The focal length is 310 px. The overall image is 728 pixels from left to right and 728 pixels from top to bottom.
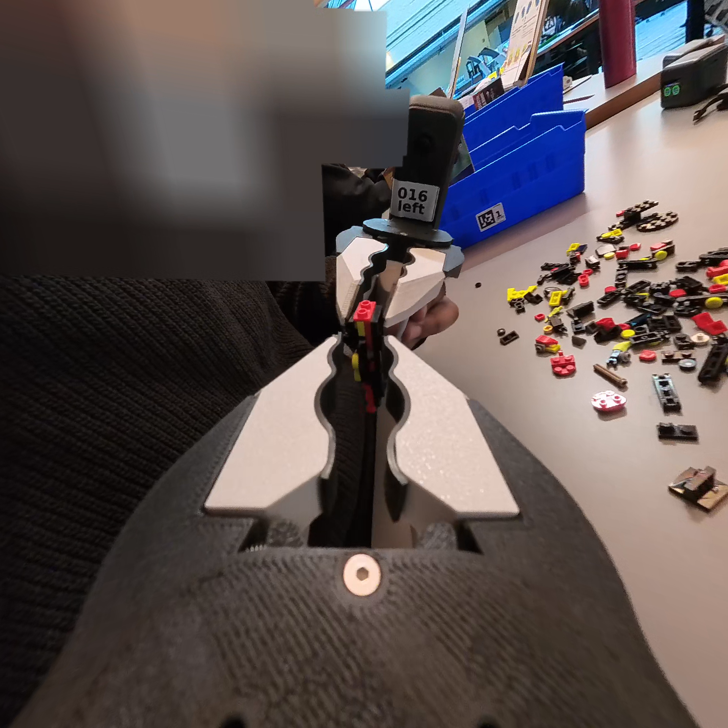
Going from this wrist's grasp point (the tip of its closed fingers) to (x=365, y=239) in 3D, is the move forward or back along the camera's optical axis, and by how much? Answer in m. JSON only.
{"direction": "forward", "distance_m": 0.072}

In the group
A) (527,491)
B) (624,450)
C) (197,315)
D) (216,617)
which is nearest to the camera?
(216,617)

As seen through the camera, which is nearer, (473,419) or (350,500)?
(473,419)

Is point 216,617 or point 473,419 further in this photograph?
point 473,419

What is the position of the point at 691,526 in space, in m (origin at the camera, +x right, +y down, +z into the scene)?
(0.154, 0.076, 0.144)

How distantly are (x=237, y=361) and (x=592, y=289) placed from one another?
33.1cm

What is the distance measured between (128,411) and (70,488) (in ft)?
0.137

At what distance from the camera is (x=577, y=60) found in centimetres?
329.7

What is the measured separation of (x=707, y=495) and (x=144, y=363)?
298 mm

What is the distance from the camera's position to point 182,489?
6.7 cm

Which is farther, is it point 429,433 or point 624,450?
point 624,450

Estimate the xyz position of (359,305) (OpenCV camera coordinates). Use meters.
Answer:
(-0.002, -0.029, 0.149)

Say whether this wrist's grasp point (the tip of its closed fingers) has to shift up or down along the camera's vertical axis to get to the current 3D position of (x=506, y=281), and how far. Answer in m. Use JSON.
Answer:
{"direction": "up", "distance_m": 0.089}

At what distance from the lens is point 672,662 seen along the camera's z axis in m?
0.119

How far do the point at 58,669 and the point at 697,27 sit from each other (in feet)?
12.697

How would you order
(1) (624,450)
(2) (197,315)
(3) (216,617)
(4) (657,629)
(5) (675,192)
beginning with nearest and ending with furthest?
(3) (216,617) < (4) (657,629) < (1) (624,450) < (2) (197,315) < (5) (675,192)

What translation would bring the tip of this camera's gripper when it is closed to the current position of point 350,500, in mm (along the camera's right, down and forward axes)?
(-10, 115, 72)

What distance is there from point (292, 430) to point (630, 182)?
0.564m

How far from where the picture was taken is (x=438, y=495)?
66 mm

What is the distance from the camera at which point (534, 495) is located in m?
0.066

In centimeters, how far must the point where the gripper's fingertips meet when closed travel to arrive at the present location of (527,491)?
10.2

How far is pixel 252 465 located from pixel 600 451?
20.8 cm

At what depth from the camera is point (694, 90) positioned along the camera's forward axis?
48.0 cm

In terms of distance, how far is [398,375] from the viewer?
4.11 inches

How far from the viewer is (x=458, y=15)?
14.427 ft

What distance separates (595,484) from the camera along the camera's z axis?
0.576ft

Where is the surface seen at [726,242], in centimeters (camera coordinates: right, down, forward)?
(30.5, -10.2, 25.7)
